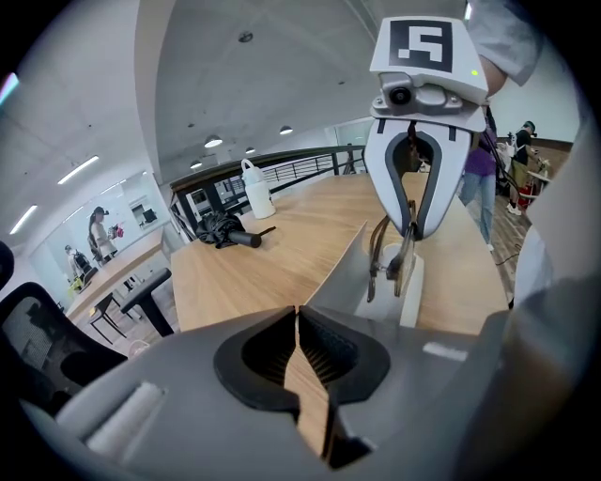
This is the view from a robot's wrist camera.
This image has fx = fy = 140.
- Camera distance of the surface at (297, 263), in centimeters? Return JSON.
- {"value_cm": 24.8}
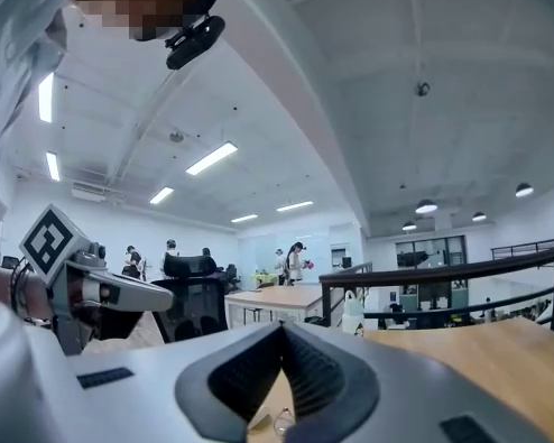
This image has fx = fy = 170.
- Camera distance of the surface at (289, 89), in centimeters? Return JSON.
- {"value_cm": 95.5}
